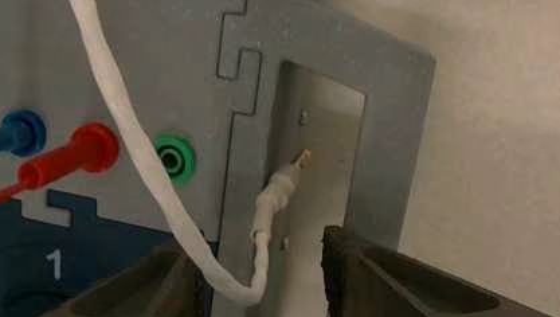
Q: Compute the depth of the spot at pixel (254,159) in camera coordinates. I need it in cm. A rough figure will do. Format: JSON
A: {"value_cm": 15}
Q: Depth estimate for the spot at pixel (247,186), please. I need it in cm. A rough figure will do. Format: JSON
A: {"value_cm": 16}
Q: How far from the camera would you say the spot at pixel (516,231) is, in cm? A rough figure will do. Format: JSON
A: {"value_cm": 23}
Q: Measure how far the spot at pixel (206,73) and the spot at pixel (516,231) are from each other. I need it in cm. A rough figure will do. Format: JSON
A: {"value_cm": 15}
Q: I'd like the distance from the camera to the spot at pixel (222,261). I need it in cm. A rough figure will do. Format: JSON
A: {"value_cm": 16}
Q: How far away from the viewer does the spot at pixel (228,155) sit, in cm? A rough figure will do. Format: JSON
A: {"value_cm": 15}
